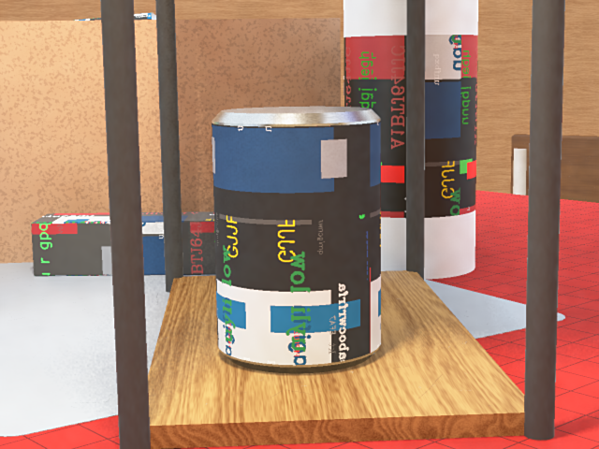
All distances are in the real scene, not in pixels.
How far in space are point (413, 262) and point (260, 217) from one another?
23.6 centimetres

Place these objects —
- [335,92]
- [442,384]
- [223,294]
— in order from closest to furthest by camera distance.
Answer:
[442,384] → [223,294] → [335,92]

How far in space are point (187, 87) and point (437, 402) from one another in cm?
39.9

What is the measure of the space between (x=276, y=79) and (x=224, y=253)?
0.320m

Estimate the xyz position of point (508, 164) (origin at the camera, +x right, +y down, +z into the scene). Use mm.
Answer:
(753, -217, 3751)

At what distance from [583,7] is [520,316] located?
3380mm

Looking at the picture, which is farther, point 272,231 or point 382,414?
point 272,231

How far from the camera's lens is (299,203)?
42.7 centimetres

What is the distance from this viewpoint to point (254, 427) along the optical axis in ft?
1.261

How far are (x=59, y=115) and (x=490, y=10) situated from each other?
10.197 feet

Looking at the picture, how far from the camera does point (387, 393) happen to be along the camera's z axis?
16.34 inches

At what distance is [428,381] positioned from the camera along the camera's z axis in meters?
0.430

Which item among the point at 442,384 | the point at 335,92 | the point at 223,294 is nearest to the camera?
the point at 442,384

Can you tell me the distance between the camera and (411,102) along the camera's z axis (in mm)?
635

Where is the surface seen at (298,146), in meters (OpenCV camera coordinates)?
(-0.001, -0.032, 0.423)

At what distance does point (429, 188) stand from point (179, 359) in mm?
252

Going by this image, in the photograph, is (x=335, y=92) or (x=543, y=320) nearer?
(x=543, y=320)

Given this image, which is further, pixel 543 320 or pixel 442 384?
pixel 442 384

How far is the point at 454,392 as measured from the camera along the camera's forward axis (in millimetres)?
415

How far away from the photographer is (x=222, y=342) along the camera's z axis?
1.506 ft

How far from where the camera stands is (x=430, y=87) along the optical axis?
0.652 meters

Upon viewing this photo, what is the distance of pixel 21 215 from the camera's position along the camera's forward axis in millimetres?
742

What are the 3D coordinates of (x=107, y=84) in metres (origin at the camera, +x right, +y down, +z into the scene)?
(-0.066, -0.048, 0.358)
